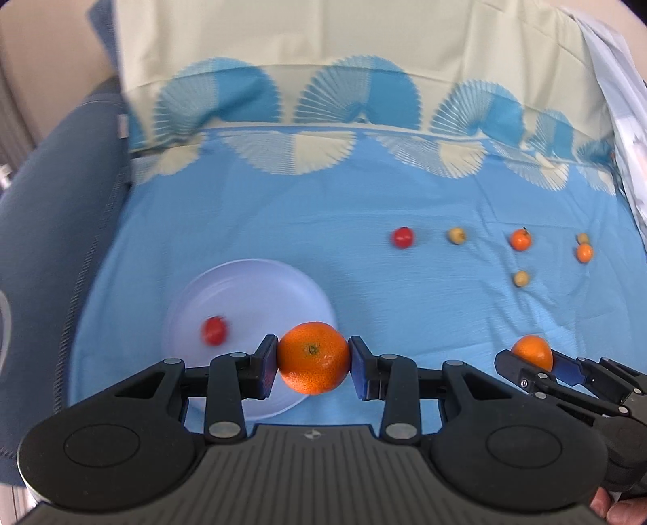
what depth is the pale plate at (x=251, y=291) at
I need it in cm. ~36.6 centimeters.
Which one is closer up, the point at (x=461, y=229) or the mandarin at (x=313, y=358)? The mandarin at (x=313, y=358).
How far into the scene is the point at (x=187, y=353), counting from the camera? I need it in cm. ~31.3 centimeters.
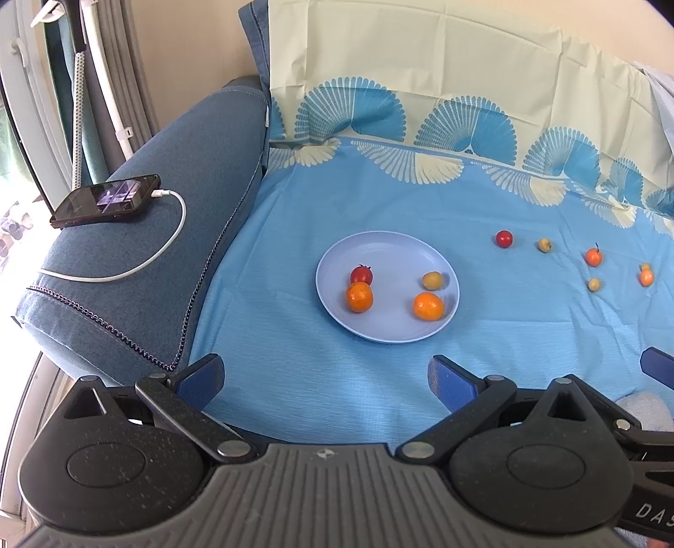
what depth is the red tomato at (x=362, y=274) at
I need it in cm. ~41.7 centimeters.
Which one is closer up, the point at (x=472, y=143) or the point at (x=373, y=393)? The point at (x=373, y=393).
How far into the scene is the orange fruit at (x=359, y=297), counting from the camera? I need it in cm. ~38.4 centimeters.
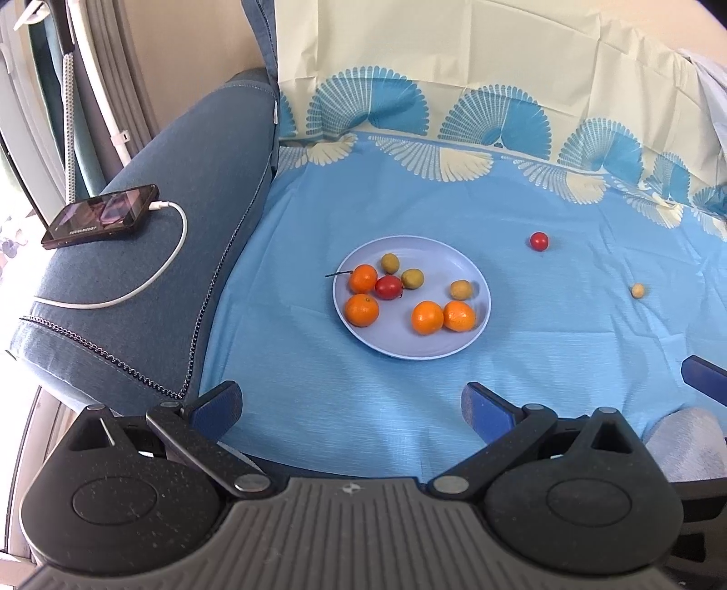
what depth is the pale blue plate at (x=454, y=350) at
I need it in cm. ~37.2 centimeters.
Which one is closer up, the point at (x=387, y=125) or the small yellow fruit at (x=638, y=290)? The small yellow fruit at (x=638, y=290).
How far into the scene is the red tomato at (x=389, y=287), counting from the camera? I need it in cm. ~41.0 centimeters.
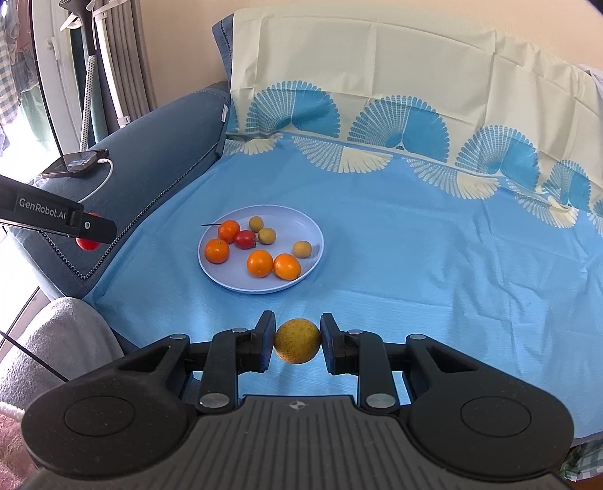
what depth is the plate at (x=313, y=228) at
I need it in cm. ~46.1 centimeters.
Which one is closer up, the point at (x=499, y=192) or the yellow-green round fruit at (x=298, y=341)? The yellow-green round fruit at (x=298, y=341).
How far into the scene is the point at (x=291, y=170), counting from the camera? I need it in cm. ~62.3 centimeters.
